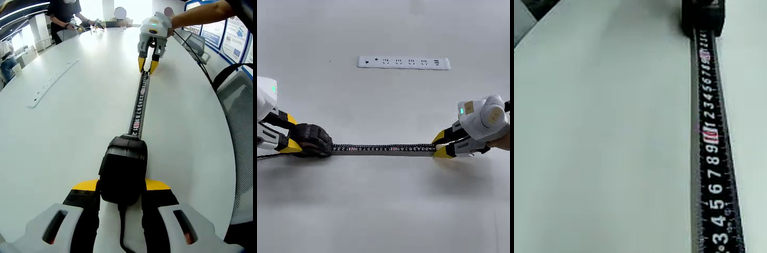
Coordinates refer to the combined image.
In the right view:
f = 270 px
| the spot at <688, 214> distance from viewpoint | 14 centimeters |
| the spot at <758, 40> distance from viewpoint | 26 centimeters |
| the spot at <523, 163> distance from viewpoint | 20 centimeters |
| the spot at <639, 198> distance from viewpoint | 16 centimeters |
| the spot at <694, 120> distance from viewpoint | 19 centimeters |
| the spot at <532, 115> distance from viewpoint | 23 centimeters |
